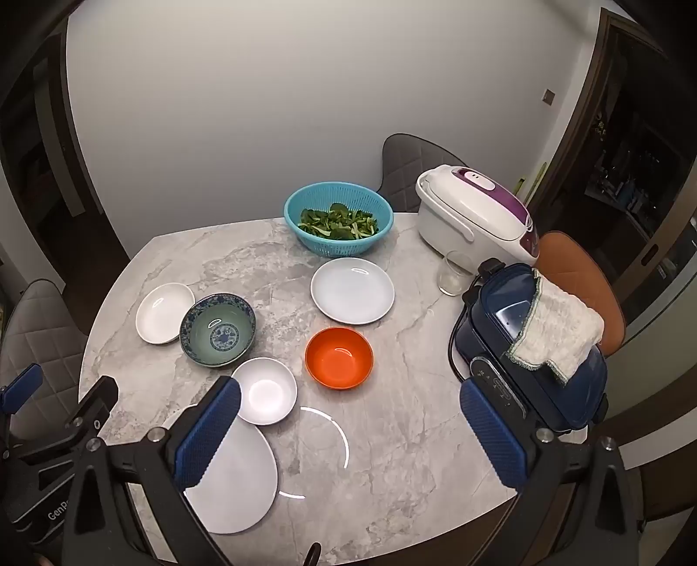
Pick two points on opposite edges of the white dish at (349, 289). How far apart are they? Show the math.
Physical size ≈ 17.9 cm
Edge pixels: (310, 291), (394, 291)
Size in pixels = 394 - 310 = 84 px
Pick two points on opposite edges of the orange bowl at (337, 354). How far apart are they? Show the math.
Physical size ≈ 10.8 cm
Edge pixels: (339, 327), (339, 389)
Size in pixels = 389 - 327 = 62 px
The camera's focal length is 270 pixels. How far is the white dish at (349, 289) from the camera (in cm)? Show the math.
Distance from the camera = focal length × physical size / size in pixels = 270 × 17.9 / 84 = 57.5 cm
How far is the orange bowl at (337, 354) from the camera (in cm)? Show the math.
Distance from the camera = focal length × physical size / size in pixels = 270 × 10.8 / 62 = 47.0 cm
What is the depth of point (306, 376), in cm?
45.1
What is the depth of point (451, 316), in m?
0.56
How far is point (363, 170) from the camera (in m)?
1.06
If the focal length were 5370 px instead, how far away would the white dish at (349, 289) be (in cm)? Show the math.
Distance from the camera = focal length × physical size / size in pixels = 5370 × 17.9 / 84 = 1144.3 cm
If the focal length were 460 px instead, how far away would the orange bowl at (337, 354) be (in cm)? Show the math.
Distance from the camera = focal length × physical size / size in pixels = 460 × 10.8 / 62 = 80.1 cm
